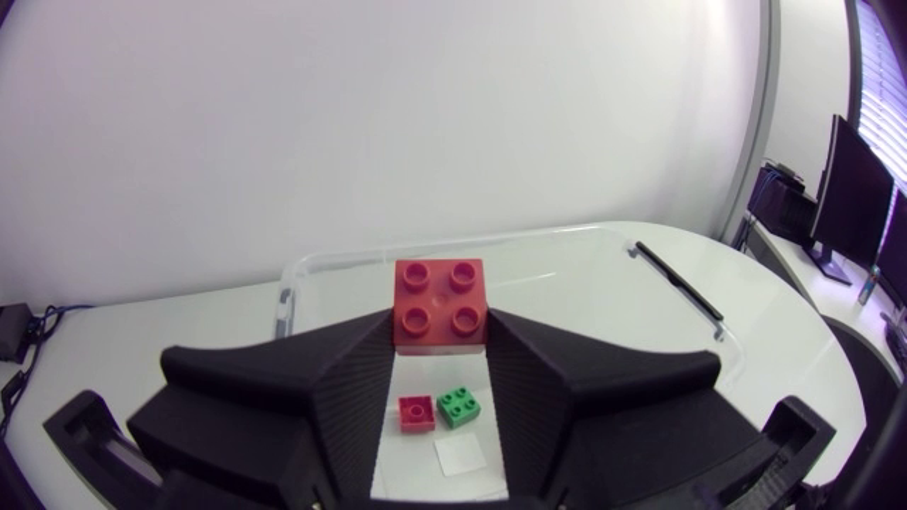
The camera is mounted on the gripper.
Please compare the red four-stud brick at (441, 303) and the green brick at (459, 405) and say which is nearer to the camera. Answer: red four-stud brick
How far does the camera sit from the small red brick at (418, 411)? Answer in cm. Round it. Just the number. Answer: 27
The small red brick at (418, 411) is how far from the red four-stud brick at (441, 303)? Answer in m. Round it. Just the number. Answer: 0.22
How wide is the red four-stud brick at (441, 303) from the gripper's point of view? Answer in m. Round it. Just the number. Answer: 0.03
